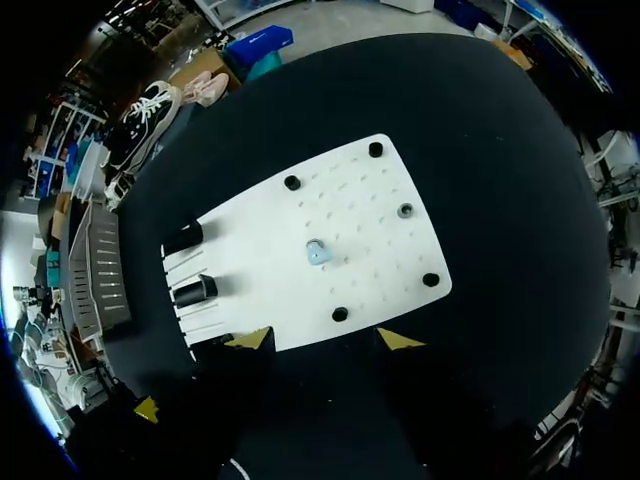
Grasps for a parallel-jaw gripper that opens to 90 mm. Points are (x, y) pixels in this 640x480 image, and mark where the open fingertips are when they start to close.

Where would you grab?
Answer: [[196, 272], [208, 311]]

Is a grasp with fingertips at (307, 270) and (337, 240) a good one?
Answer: Yes

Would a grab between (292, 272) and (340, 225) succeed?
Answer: Yes

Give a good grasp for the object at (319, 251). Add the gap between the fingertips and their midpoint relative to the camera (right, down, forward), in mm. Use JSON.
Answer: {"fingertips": [[304, 267], [335, 237]], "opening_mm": 35, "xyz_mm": [-4, 1, 171]}

